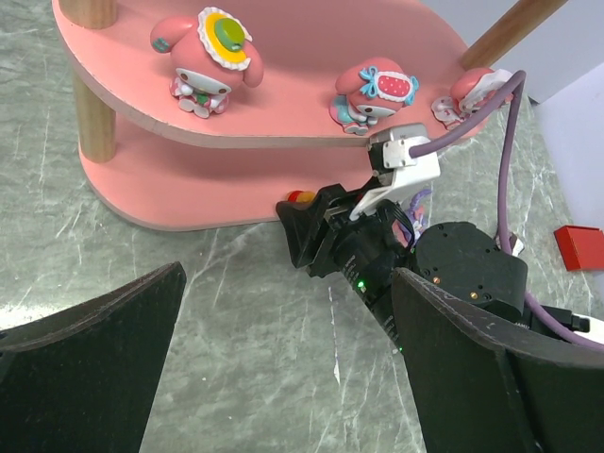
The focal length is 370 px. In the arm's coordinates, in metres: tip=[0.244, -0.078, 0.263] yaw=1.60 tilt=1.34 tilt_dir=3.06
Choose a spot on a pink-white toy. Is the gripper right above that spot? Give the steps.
Pink-white toy: at (214, 56)
Spot straight below the gripper: (180, 345)
Gap right in the picture ≈ -0.040 m, after correcting for the viewing angle (in raw pixels, the point is right of the landing spot)
Gap up in the picture ≈ 0.108 m
Picture right, in the arm's axes = (cos(yaw), sin(yaw)) = (cos(1.60), sin(1.60)) = (-0.029, 1.000)
Picture up, in the arm's axes = (-sin(yaw), cos(yaw)) = (-1.000, -0.029)
Move = gap right · picture right + gap up · picture up = -0.040 · (-0.029, 1.000) + 0.108 · (-1.000, -0.029) = (-0.107, -0.043) m
Target = tip + move = (0.244, -0.078) + (-0.107, -0.043) = (0.137, -0.121) m
Distance to move = √((-0.107)² + (-0.043)²) = 0.115 m
Lined up (within 0.02 m)? 0.115 ≥ 0.02, so no
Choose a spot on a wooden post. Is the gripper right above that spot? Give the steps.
Wooden post: at (525, 16)
Spot straight below the gripper: (180, 345)
Gap right in the picture ≈ 0.222 m
Gap up in the picture ≈ 0.274 m
Picture right, in the arm's axes = (cos(yaw), sin(yaw)) = (cos(1.60), sin(1.60)) = (-0.029, 1.000)
Picture up, in the arm's axes = (-sin(yaw), cos(yaw)) = (-1.000, -0.029)
Move = gap right · picture right + gap up · picture up = 0.222 · (-0.029, 1.000) + 0.274 · (-1.000, -0.029) = (-0.280, 0.214) m
Target = tip + move = (0.244, -0.078) + (-0.280, 0.214) = (-0.036, 0.136) m
Distance to move = √((-0.280)² + 0.214²) = 0.352 m
Lined up (within 0.02 m)? 0.352 ≥ 0.02, so no
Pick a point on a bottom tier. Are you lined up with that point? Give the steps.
Bottom tier: at (164, 184)
Spot straight below the gripper: (180, 345)
Gap right in the picture ≈ -0.044 m
Gap up in the picture ≈ 0.152 m
Picture right, in the arm's axes = (cos(yaw), sin(yaw)) = (cos(1.60), sin(1.60)) = (-0.029, 1.000)
Picture up, in the arm's axes = (-sin(yaw), cos(yaw)) = (-1.000, -0.029)
Move = gap right · picture right + gap up · picture up = -0.044 · (-0.029, 1.000) + 0.152 · (-1.000, -0.029) = (-0.151, -0.048) m
Target = tip + move = (0.244, -0.078) + (-0.151, -0.048) = (0.093, -0.126) m
Distance to move = √((-0.151)² + (-0.048)²) = 0.158 m
Lined up (within 0.02 m)? 0.158 ≥ 0.02, so no
